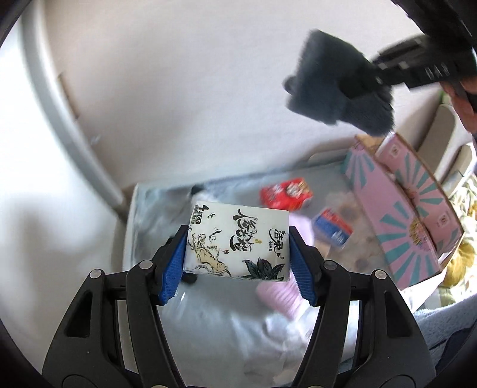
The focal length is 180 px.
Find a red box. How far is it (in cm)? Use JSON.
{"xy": [286, 194], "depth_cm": 32.4}
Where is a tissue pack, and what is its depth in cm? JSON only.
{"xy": [237, 243], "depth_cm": 10.6}
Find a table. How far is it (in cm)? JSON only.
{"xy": [209, 322], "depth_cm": 23.1}
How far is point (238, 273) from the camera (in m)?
0.10
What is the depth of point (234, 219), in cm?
11.4
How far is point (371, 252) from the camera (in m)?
0.26
